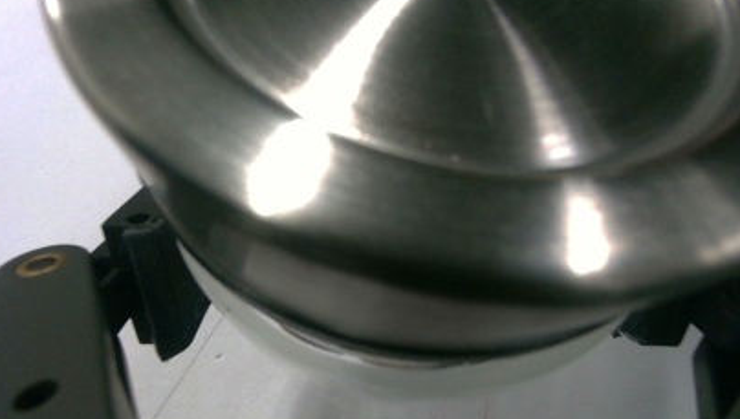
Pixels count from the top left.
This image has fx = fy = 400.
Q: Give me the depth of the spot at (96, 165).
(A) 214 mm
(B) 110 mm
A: (A)
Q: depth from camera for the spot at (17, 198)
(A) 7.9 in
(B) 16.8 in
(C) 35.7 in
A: (A)
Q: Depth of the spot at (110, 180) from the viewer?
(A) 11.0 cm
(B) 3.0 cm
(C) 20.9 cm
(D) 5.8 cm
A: (C)
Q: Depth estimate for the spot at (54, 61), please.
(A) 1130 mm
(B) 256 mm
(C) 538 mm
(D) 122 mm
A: (B)
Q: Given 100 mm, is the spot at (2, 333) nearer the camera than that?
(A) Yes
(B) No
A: (A)
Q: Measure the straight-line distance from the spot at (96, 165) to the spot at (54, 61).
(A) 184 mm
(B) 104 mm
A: (B)
